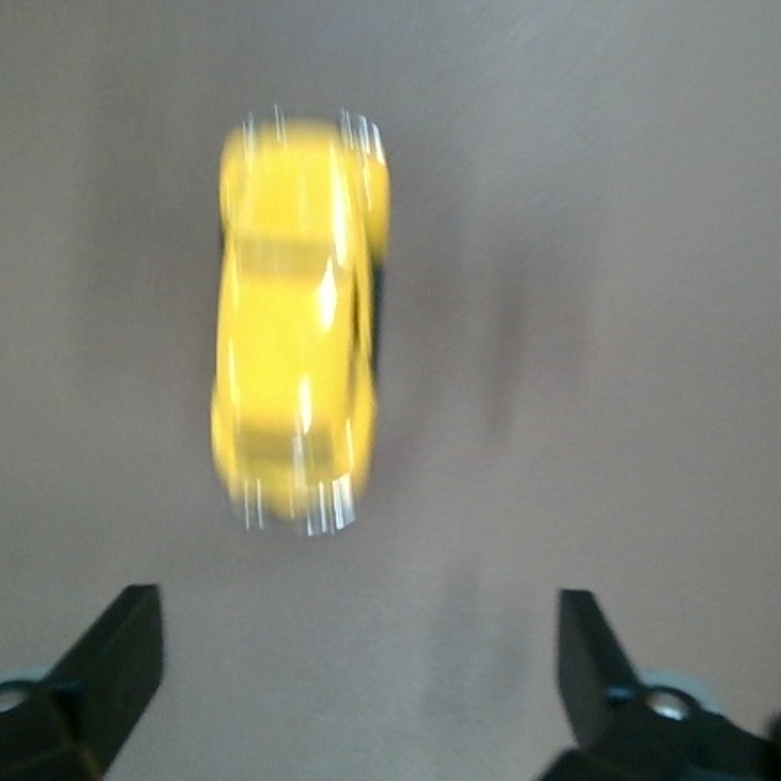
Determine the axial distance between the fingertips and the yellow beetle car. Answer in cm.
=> 0.7
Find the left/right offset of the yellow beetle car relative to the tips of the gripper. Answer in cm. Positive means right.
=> -1.3
